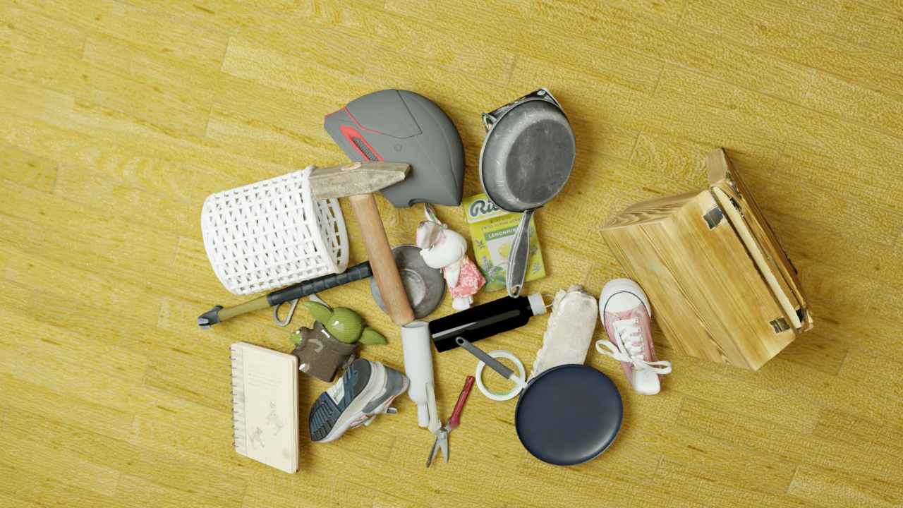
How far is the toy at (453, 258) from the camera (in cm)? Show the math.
Edges: (424, 206), (476, 292)
True span across the line of sight ≈ 17.8 cm
Span in pixels = √((476 - 424)² + (292 - 206)²) = 100 px
Focal length ≈ 650 px
Distance from the camera = focal length × true span / span in pixels = 650 × 17.8 / 100 = 115.7 cm
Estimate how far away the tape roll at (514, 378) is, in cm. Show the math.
Edges: (474, 376), (525, 376)
True span across the line of sight ≈ 9.6 cm
Span in pixels = 525 - 474 = 51 px
Distance from the camera = focal length × true span / span in pixels = 650 × 9.6 / 51 = 122.4 cm
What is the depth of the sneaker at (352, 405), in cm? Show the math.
Edges: (309, 426), (408, 380)
True span across the line of sight ≈ 20.4 cm
Span in pixels = √((408 - 309)² + (426 - 380)²) = 109 px
Distance from the camera = focal length × true span / span in pixels = 650 × 20.4 / 109 = 121.7 cm
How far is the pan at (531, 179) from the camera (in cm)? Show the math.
Edges: (520, 98), (520, 294)
True span across the line of sight ≈ 32.4 cm
Span in pixels = 294 - 98 = 196 px
Distance from the camera = focal length × true span / span in pixels = 650 × 32.4 / 196 = 107.4 cm
